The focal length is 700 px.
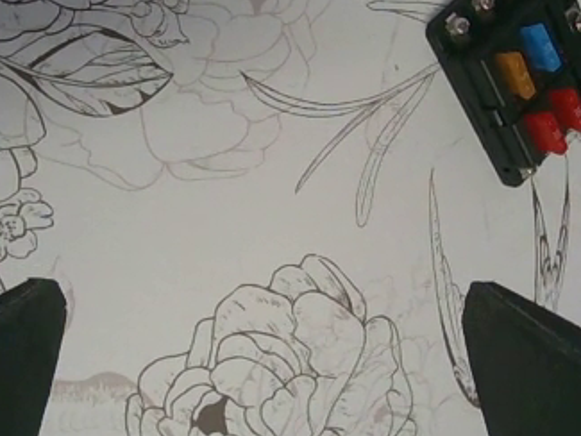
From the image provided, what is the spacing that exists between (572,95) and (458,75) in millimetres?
45

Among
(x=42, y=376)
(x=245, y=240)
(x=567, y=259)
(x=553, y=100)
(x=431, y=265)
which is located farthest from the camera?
(x=567, y=259)

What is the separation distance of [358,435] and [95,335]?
0.422 ft

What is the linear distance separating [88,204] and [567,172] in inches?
8.72

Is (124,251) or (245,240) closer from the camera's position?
(124,251)

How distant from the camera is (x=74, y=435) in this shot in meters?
0.236

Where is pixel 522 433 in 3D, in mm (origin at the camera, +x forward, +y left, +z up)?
(118, -39, -36)

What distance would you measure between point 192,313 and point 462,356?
138 millimetres

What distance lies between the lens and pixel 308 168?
258 millimetres

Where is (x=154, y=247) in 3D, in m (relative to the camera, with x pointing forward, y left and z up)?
(0.235, 0.046, -0.010)

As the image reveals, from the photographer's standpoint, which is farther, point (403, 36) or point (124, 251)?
point (403, 36)

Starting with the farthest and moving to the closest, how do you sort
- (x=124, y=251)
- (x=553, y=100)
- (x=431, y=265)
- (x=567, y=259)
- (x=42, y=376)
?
(x=567, y=259) > (x=431, y=265) > (x=553, y=100) > (x=124, y=251) > (x=42, y=376)

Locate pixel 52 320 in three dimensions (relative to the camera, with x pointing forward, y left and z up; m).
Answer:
(0.144, 0.049, -0.021)

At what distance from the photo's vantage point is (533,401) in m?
0.114

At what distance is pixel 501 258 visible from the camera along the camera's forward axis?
320 millimetres

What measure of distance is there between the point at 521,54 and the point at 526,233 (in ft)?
0.319

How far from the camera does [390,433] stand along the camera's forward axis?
1.018 feet

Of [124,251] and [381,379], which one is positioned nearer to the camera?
[124,251]

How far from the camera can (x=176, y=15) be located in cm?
22.1

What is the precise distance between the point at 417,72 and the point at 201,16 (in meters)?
0.092

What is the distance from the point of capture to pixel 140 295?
0.236 m

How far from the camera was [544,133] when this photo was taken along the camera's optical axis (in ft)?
0.901

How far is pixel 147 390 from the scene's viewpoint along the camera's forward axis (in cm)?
24.6
